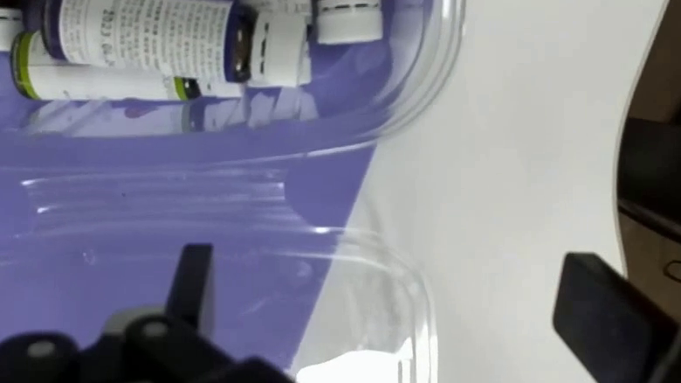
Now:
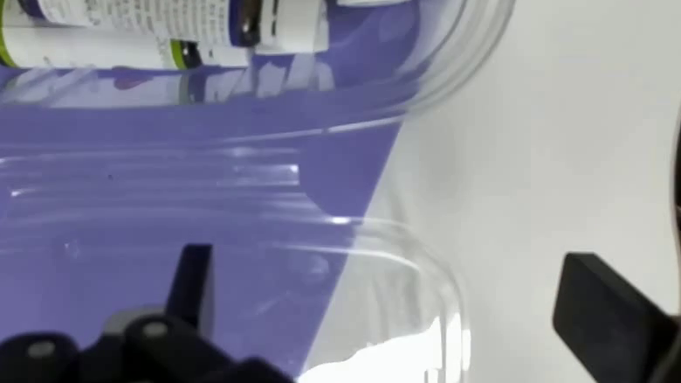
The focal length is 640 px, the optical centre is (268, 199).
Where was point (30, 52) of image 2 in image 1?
[52, 87]
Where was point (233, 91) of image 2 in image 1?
[228, 120]
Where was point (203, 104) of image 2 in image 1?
[202, 132]
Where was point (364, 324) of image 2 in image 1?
[346, 324]
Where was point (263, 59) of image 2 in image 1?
[254, 90]
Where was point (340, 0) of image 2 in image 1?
[321, 39]
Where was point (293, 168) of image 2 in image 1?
[280, 185]
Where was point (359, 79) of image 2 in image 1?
[339, 108]
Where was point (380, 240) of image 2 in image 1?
[359, 248]
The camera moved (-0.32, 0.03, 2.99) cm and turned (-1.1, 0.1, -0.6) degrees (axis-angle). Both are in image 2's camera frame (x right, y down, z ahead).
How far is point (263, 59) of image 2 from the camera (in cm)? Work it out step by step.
Same point in image 1: (254, 90)
Lens distortion: small
Corrected for the turn = (254, 90) rotated by (1.1, -0.1, 0.6) degrees = (254, 77)
Shift in y = 77 - 59 = 18 px
Pixels from centre = 77 - 199 = -122 px
Depth = (focal length * move down - pixels from centre * move ahead) / shift = (640 * 0.03 - (-122) * 2.99) / 18 = (19.2 - (-364.78)) / 18 = 383.98 / 18 = 21.3 cm
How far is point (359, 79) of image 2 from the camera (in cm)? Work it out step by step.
Same point in image 1: (339, 108)
Lens distortion: small
Corrected for the turn = (339, 108) rotated by (1.1, -0.1, 0.6) degrees = (339, 96)
Shift in x = 339 - 359 = -20 px
Pixels from centre = 339 - 268 = 71 px
Depth = (focal length * move right - pixels from centre * move ahead) / shift = (640 * (-0.32) - 71 * 2.99) / (-20) = (-204.8 - 212.29) / (-20) = -417.09 / (-20) = 20.9 cm
